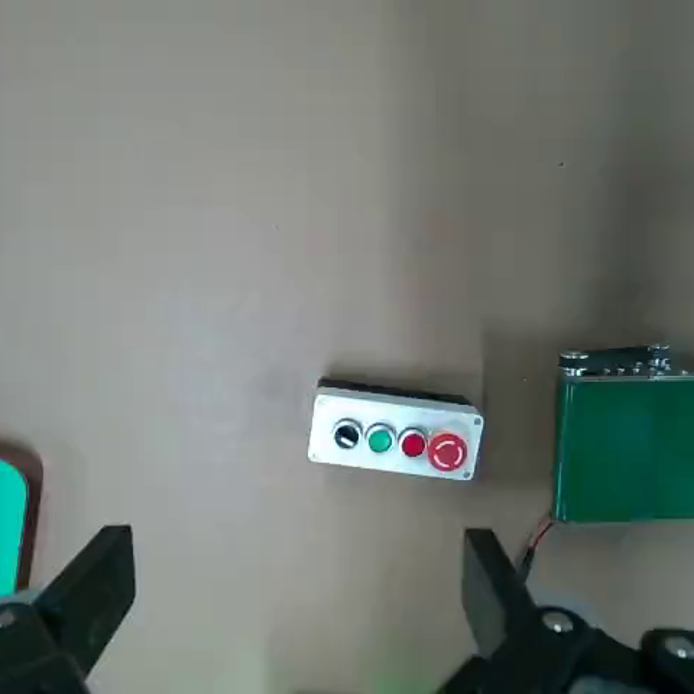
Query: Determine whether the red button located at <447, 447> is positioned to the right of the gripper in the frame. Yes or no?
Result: yes
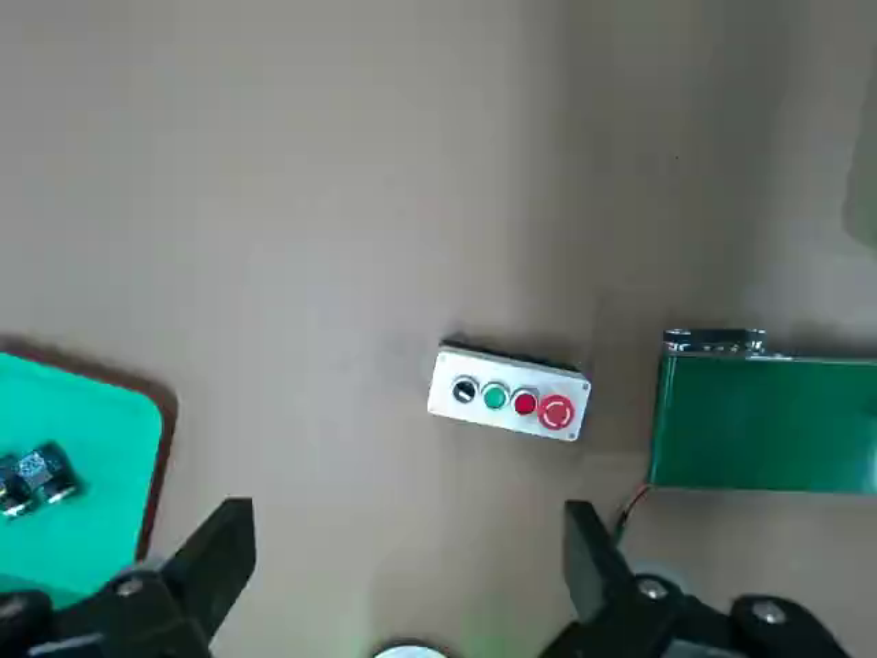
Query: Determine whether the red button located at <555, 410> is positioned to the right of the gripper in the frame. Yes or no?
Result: yes
